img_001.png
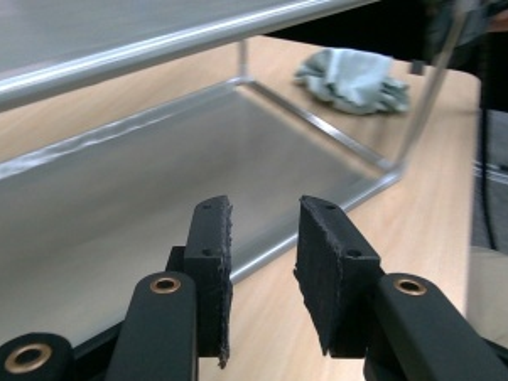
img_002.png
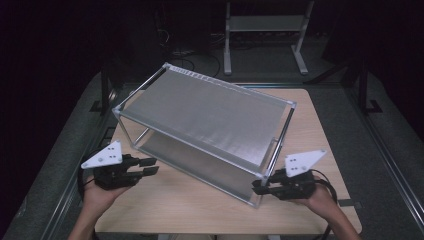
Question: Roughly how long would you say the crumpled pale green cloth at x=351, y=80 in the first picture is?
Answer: 0.153 m.

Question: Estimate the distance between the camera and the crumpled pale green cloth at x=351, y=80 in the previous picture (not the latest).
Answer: 0.482 m.

